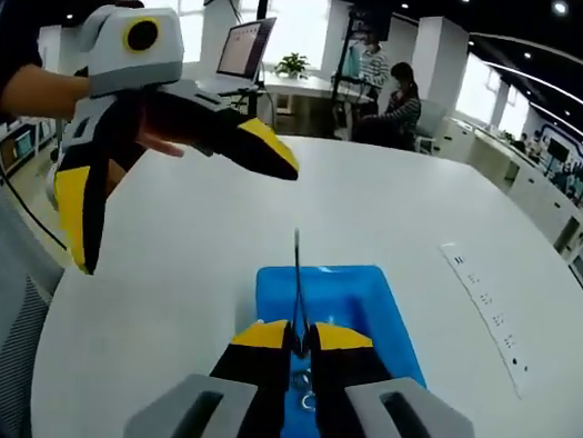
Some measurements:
camera distance the spot at [240, 39] minus the spot at [271, 249]: 35.7 centimetres.
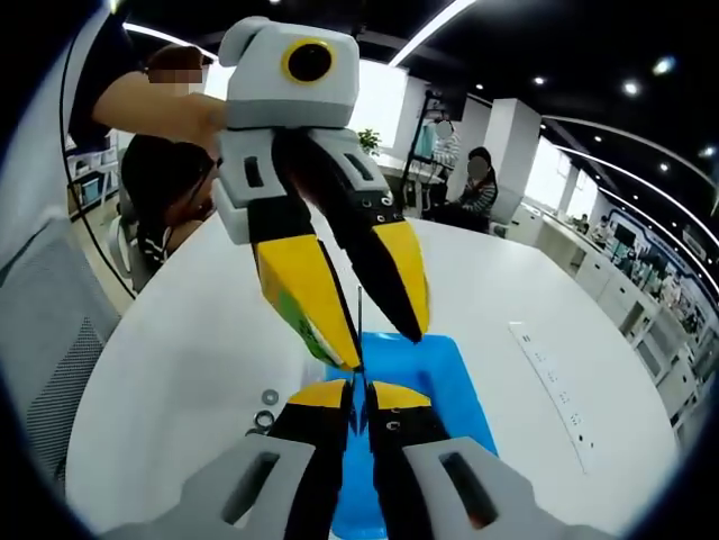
camera distance the spot at [488, 111] minus the spot at [539, 237]: 110.7 centimetres.
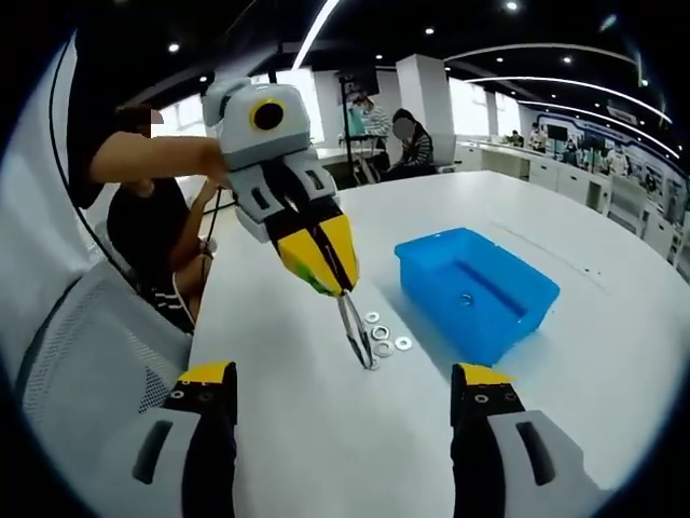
camera distance the spot at [377, 116] minus the spot at [445, 428]: 167.9 centimetres.
